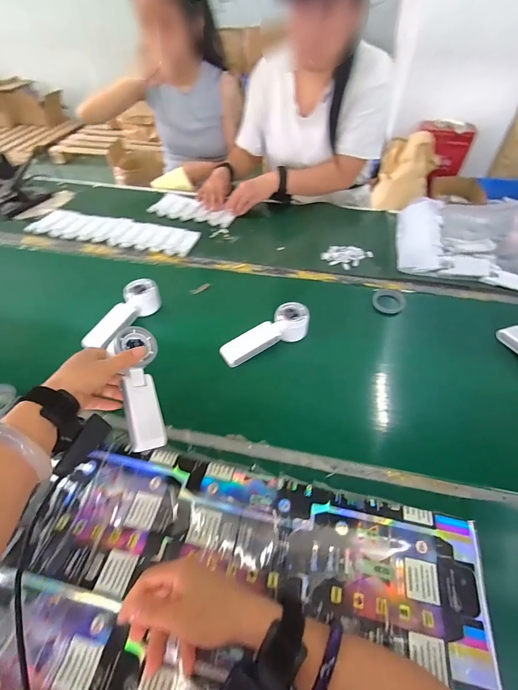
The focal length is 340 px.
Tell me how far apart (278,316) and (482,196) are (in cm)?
237.3

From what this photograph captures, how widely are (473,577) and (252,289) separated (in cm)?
60.4

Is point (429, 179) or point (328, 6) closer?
point (328, 6)

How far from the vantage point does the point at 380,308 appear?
688 mm

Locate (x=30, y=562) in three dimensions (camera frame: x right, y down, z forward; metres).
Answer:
(-0.260, 0.247, 0.385)

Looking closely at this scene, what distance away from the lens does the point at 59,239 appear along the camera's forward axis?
0.831 m

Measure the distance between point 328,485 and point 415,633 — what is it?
164 mm

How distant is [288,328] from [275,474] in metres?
0.260

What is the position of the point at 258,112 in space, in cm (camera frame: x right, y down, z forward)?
(-0.2, -67.3, 97.9)

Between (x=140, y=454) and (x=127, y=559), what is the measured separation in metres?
0.125

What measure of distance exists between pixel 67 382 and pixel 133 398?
95mm

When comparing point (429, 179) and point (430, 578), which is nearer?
point (430, 578)

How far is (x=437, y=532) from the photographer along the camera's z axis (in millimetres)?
411

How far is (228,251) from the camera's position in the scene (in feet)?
2.665

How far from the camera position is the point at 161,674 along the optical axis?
0.333 meters

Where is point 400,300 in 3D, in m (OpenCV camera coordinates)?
(0.287, -0.089, 0.686)

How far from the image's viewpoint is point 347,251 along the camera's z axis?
31.32 inches

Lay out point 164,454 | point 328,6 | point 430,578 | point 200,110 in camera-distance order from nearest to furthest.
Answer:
point 430,578 < point 164,454 < point 328,6 < point 200,110

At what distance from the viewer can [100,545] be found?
40.1 cm

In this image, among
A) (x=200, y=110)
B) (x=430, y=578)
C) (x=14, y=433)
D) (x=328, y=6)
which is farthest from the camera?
(x=200, y=110)

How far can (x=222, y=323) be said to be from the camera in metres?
0.779

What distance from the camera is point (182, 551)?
1.301 ft

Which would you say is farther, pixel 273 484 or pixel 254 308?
pixel 254 308
